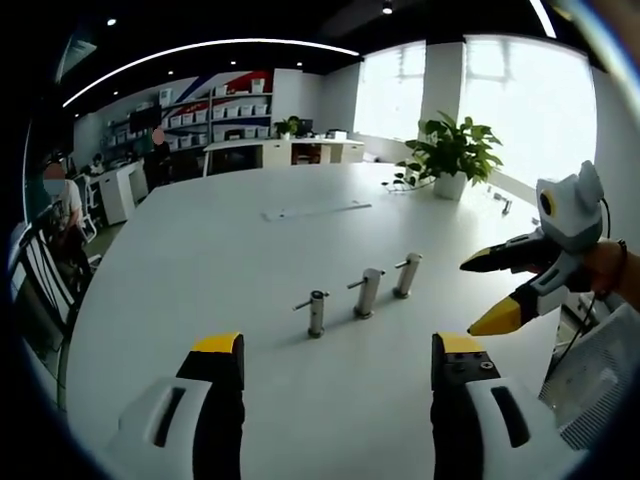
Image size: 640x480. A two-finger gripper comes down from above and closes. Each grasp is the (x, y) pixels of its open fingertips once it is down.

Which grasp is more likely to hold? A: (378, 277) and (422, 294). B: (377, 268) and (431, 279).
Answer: B

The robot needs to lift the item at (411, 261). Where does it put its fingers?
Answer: [[386, 275], [423, 273]]

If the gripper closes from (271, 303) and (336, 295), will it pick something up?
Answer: No

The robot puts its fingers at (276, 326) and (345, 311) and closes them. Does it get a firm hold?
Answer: Yes

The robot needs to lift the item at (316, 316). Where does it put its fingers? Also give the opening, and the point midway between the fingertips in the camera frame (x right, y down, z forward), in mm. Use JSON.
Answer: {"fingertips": [[305, 297], [327, 337]], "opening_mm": 58, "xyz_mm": [-19, 74, 210]}

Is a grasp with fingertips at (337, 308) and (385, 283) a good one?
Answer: Yes

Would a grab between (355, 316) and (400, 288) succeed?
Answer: No

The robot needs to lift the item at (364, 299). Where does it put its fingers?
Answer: [[345, 285], [390, 301]]

